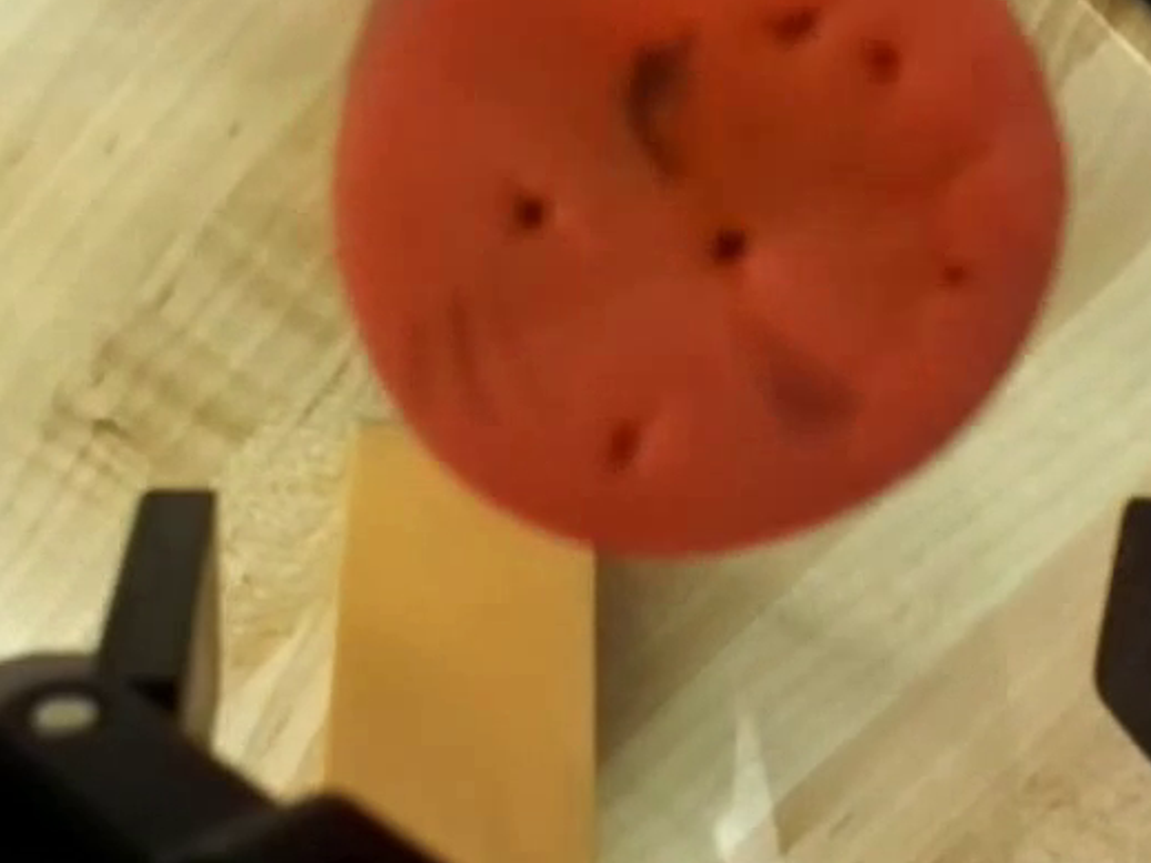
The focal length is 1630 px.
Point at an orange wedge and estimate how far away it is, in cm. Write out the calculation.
Pixel: (466, 662)
Edges: (330, 677), (596, 681)
Apparent span = √((596 − 330)² + (681 − 677)²) = 266 px
Actual span ≈ 3.8 cm
Depth = focal length × actual span ÷ apparent span = 1630 × 3.8 ÷ 266 = 23.3 cm
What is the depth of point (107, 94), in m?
0.237
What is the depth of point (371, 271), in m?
0.083
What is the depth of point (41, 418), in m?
0.252
